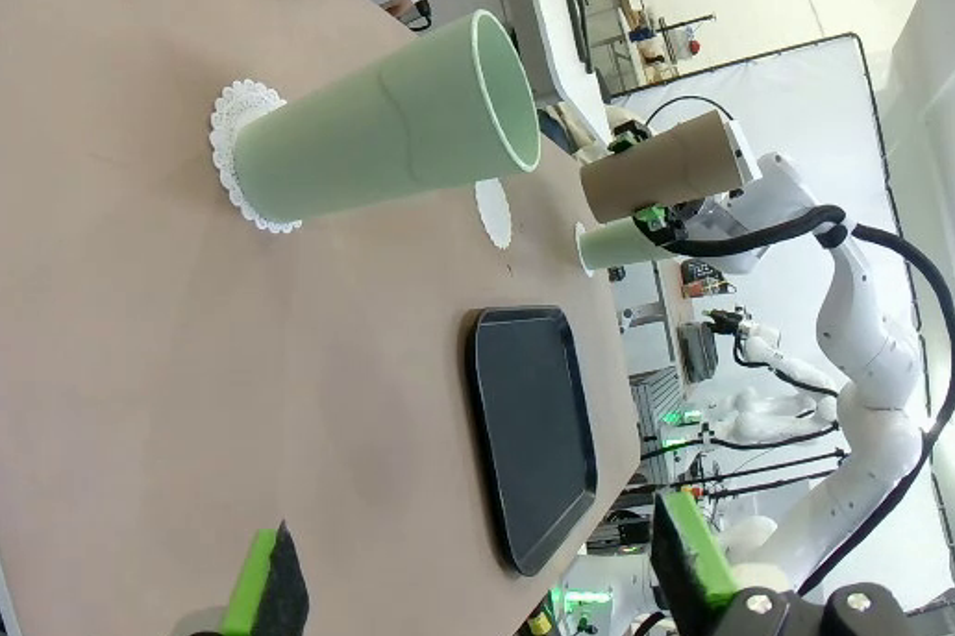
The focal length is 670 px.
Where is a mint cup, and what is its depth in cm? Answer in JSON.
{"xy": [389, 128], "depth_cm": 31.9}
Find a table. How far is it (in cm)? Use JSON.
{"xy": [182, 374], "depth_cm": 29.8}
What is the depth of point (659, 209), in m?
0.719
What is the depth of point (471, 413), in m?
0.586
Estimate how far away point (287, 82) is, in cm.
42.9
